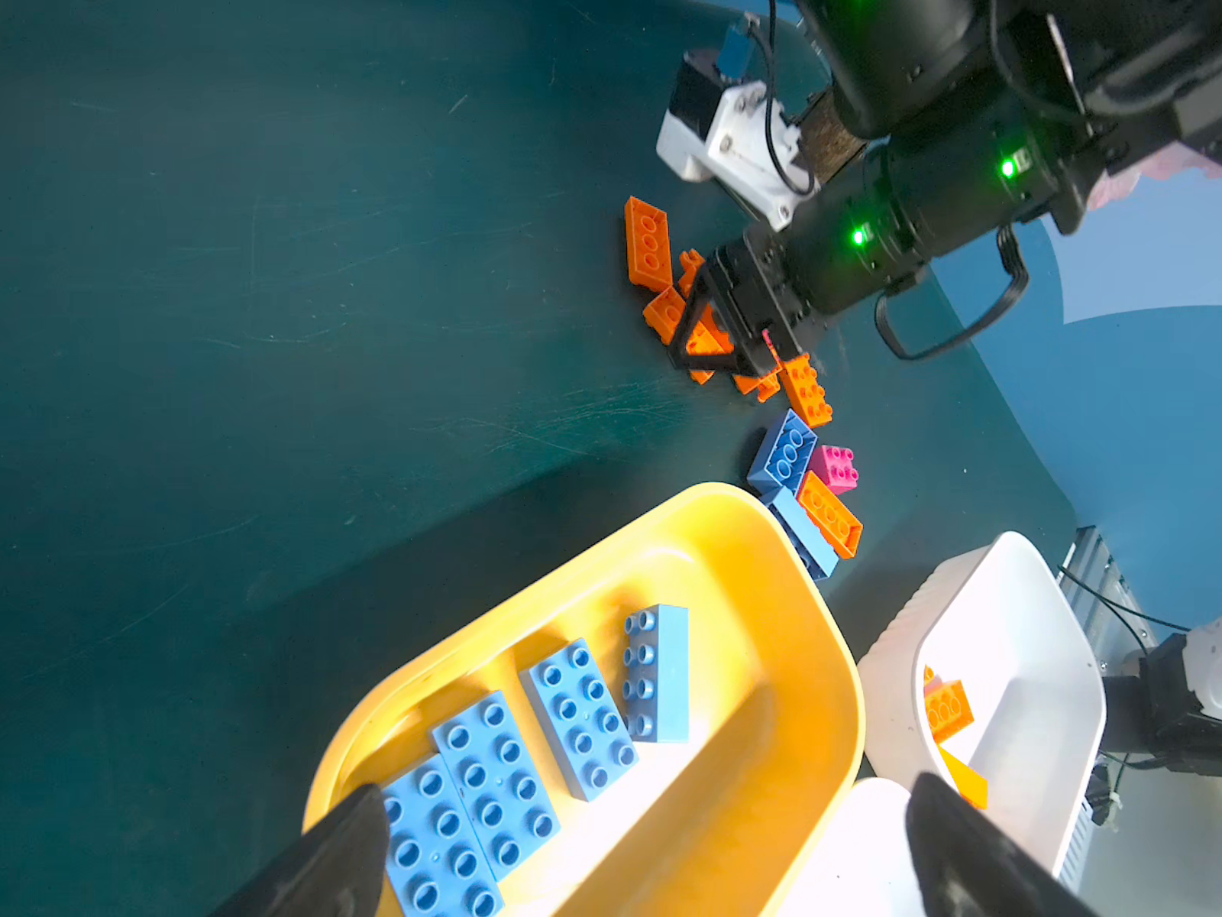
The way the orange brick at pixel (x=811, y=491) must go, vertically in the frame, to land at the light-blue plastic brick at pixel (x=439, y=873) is down.
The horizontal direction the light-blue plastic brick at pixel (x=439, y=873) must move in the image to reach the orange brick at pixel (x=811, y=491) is right.
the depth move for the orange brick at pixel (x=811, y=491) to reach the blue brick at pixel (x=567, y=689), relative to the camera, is closer
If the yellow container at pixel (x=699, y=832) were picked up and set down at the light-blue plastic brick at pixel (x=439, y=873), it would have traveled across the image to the left.
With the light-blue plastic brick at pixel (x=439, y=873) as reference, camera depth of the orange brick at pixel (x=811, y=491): farther.
